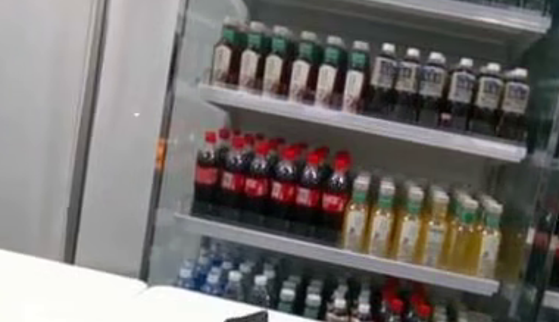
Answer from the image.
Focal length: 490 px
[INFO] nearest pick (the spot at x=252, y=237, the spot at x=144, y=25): the spot at x=252, y=237
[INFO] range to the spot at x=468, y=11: 124 cm
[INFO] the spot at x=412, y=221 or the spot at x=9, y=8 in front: the spot at x=412, y=221
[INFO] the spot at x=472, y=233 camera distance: 123 cm
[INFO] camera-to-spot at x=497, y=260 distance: 121 cm
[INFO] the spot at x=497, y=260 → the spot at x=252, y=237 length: 66 cm
